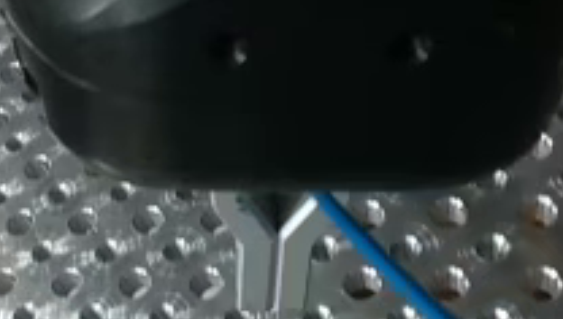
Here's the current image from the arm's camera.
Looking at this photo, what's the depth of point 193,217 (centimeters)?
22 cm
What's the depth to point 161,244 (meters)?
0.22 m
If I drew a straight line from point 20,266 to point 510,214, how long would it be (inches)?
5 in
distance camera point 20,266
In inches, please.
9 in
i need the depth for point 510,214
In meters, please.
0.21 m
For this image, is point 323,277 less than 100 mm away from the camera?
no
